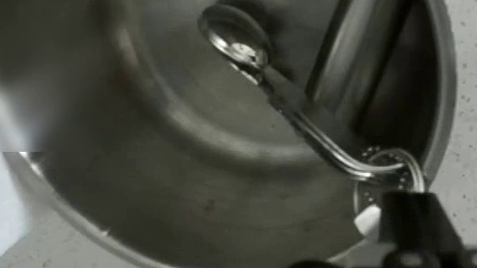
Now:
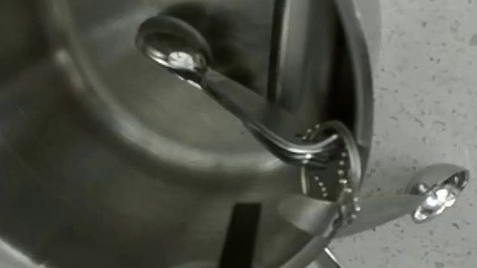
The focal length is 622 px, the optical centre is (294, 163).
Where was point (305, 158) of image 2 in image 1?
[363, 175]
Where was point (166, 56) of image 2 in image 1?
[229, 46]
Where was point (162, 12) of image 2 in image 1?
[223, 0]
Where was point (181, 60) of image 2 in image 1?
[243, 52]
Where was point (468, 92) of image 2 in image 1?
out of view
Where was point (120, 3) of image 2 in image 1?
out of view
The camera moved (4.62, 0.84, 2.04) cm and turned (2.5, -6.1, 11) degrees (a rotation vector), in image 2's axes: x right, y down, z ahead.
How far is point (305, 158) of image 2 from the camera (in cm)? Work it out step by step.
Same point in image 1: (363, 175)
Lens distortion: small
Without the rotation = (363, 175) rotated by (-2.5, 6.1, -11) degrees = (435, 182)
Parallax in x = 435 − 305 = 130 px
Pixels from centre = 435 − 294 = 141 px
Depth = (focal length × move right − pixels from centre × move ahead) ÷ parallax = (622 × 4.62 − 141 × 2.04) ÷ 130 = (2873.64 − 287.64) ÷ 130 = 2586 ÷ 130 = 19.9 cm
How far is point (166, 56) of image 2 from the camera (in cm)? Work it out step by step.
Same point in image 1: (229, 46)
Lens distortion: small
Without the rotation = (229, 46) rotated by (-2.5, 6.1, -11) degrees = (277, 82)
Parallax in x = 277 − 166 = 111 px
Pixels from centre = 277 − 294 = -17 px
Depth = (focal length × move right − pixels from centre × move ahead) ÷ parallax = (622 × 4.62 − (-17) × 2.04) ÷ 111 = (2873.64 − (-34.68)) ÷ 111 = 2908.32 ÷ 111 = 26.2 cm
